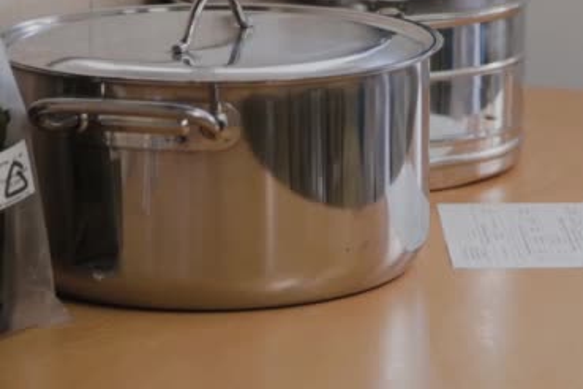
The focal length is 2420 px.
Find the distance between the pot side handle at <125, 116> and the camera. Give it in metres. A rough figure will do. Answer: It's roughly 1.54 m from the lens.
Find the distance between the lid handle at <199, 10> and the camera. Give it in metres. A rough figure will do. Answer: It's roughly 1.64 m from the lens.
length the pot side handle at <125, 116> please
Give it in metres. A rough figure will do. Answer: 0.13 m.
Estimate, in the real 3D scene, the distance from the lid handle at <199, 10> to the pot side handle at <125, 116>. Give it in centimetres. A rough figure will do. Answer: Just about 13 cm.
